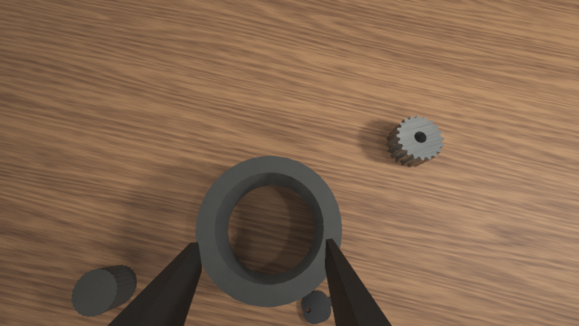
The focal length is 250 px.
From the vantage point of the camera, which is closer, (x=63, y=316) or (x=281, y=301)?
(x=281, y=301)

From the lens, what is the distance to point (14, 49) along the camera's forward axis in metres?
0.261

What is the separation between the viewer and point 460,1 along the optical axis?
30.6 centimetres

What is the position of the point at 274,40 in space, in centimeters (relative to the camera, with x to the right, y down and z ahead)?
(-1.7, -13.6, 27.8)

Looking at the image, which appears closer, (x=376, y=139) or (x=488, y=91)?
(x=376, y=139)

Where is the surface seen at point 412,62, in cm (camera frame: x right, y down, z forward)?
(13.6, -11.0, 27.7)

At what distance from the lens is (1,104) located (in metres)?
0.243

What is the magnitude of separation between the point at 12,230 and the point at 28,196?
0.095ft

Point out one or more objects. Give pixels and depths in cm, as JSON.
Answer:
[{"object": "key", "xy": [317, 307], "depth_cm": 20.2}, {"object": "cap", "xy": [103, 290], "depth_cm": 17.9}, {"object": "gear", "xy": [408, 145], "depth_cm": 22.3}]

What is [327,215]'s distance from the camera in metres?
0.179

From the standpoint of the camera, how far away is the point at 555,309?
212mm

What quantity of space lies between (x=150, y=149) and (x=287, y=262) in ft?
0.535

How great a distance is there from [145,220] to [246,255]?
0.308 ft

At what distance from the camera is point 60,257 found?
0.208 m

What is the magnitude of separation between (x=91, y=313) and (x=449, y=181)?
0.310 meters

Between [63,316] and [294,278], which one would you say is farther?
[63,316]

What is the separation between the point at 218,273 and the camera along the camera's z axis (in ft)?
0.542

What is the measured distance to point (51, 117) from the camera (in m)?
0.242
